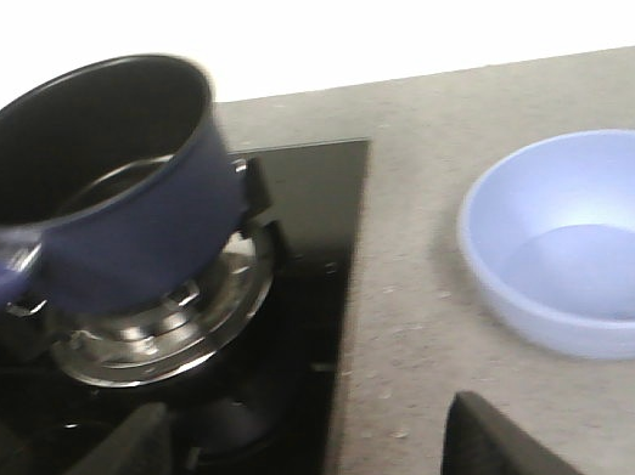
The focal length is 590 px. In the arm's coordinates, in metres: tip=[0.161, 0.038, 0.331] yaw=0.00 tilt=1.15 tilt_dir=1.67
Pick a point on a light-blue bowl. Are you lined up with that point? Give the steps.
Light-blue bowl: at (579, 243)
Going straight down, the gripper lands: below the picture
Gap right in the picture ≈ 0.138 m
Gap up in the picture ≈ 0.228 m
Picture right, in the arm's axes = (cos(yaw), sin(yaw)) = (cos(0.00), sin(0.00)) = (1.000, 0.000)
Picture up, in the arm's axes = (-sin(yaw), cos(yaw)) = (0.000, 1.000)
Move = gap right × picture right + gap up × picture up = 0.138 × (1.000, 0.000) + 0.228 × (0.000, 1.000) = (0.138, 0.228) m
New position = tip + move = (0.161, 0.038) + (0.138, 0.228) = (0.299, 0.266) m
Length of the move = √(0.138² + 0.228²) = 0.267 m
Lined up (within 0.02 m)? 0.267 ≥ 0.02, so no
